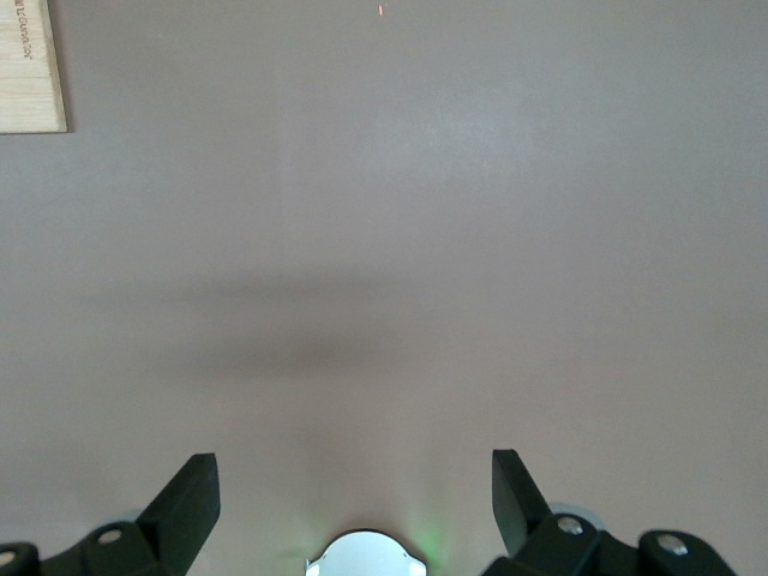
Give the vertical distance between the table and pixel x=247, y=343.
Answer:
0.0 cm
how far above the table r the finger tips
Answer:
48.1 cm
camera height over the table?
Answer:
62.9 cm
